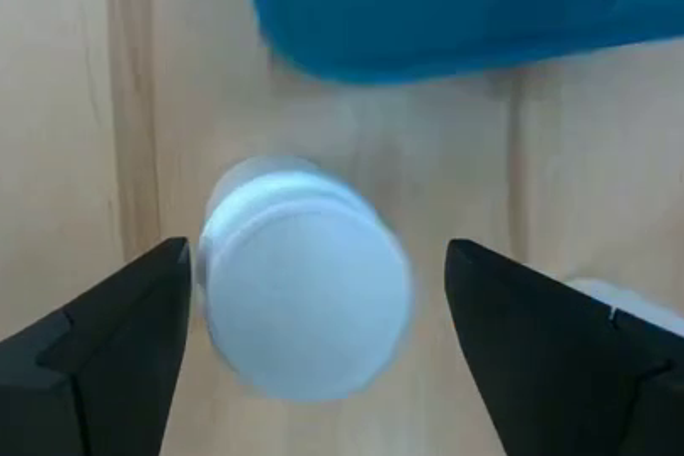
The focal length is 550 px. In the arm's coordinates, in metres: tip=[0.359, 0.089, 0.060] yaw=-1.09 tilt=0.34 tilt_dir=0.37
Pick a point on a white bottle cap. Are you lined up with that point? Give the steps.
White bottle cap: at (303, 266)
Where the gripper would land: (322, 263)
Offset right in the picture ≈ -0.005 m
Offset up in the picture ≈ 0.003 m
Picture right, in the arm's axes = (cos(yaw), sin(yaw)) = (cos(-1.09), sin(-1.09)) = (0.462, -0.887)
Picture up, in the arm's axes = (-sin(yaw), cos(yaw)) = (0.887, 0.462)
Move = offset right · picture right + offset up · picture up = -0.005 · (0.462, -0.887) + 0.003 · (0.887, 0.462) = (0.000, 0.006) m
Goal = tip + move = (0.359, 0.089) + (0.000, 0.006) = (0.359, 0.095) m
Length of the move = √(0.000² + 0.006²) = 0.006 m
Lined up (within 0.02 m)? 0.006 < 0.02, so yes
